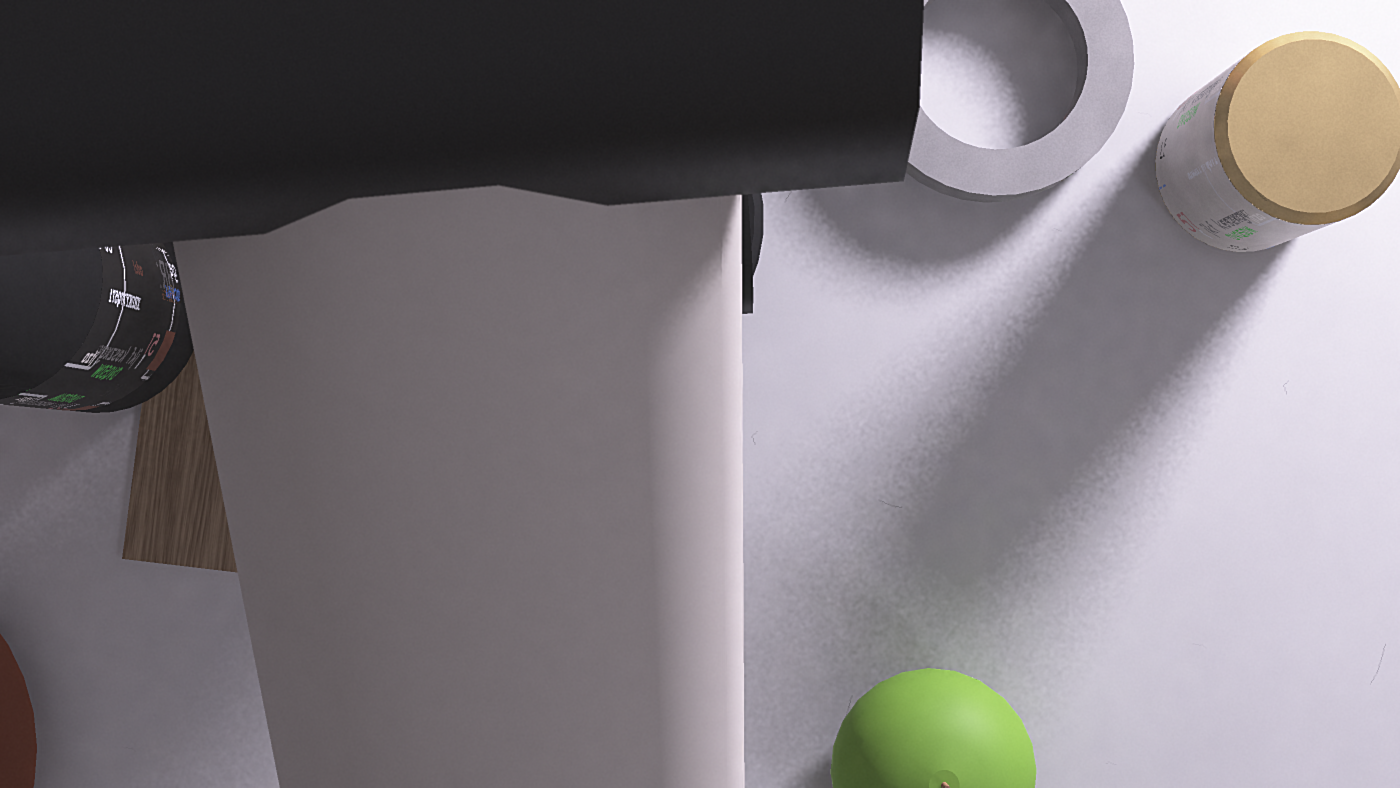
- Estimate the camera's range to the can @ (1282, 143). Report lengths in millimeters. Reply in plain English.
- Seen from the camera, the can @ (1282, 143) lies at a depth of 804 millimetres.
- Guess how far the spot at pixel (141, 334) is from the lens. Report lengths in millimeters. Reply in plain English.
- Relative to the camera, the spot at pixel (141, 334) sits at a depth of 817 millimetres.
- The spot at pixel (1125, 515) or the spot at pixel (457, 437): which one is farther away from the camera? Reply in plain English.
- Comparing the spot at pixel (1125, 515) with the spot at pixel (457, 437), the object at greater depth is the spot at pixel (1125, 515).
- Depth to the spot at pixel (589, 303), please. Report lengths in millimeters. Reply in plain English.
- The z-distance from the camera to the spot at pixel (589, 303) is 261 millimetres.
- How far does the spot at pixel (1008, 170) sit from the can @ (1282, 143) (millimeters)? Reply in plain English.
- Between the can @ (1282, 143) and the spot at pixel (1008, 170), the distance is 125 millimetres.
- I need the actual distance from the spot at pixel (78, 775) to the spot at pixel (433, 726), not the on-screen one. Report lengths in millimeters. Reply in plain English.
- The direct distance between the spot at pixel (78, 775) and the spot at pixel (433, 726) works out to 655 millimetres.
